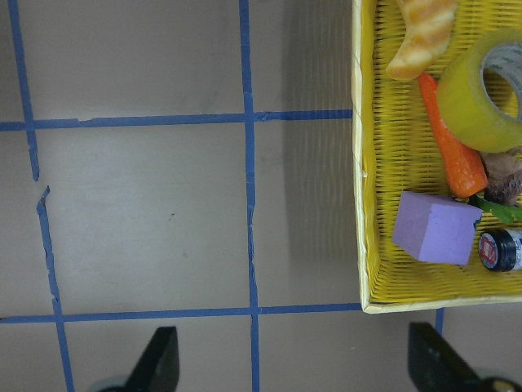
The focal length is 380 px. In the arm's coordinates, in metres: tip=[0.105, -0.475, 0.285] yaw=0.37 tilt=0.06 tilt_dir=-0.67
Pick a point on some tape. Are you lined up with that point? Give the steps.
Tape: pixel (474, 118)
Going straight down, the gripper lands at: (267, 208)
Offset right in the image ≈ 0.191 m
Offset up in the image ≈ 0.094 m
Image right, in the arm's axes = (cos(yaw), sin(yaw)) = (cos(0.37), sin(0.37)) = (0.932, 0.362)
Image up, in the arm's axes = (-sin(yaw), cos(yaw)) = (-0.362, 0.932)
Move = offset right × image right + offset up × image up = 0.191 × (0.932, 0.362) + 0.094 × (-0.362, 0.932) = (0.144, 0.157) m
Goal = tip + move = (0.105, -0.475) + (0.144, 0.157) = (0.249, -0.318) m
Distance to move = √(0.144² + 0.157²) = 0.213 m
Lined up (within 0.02 m)? 0.213 ≥ 0.02, so no
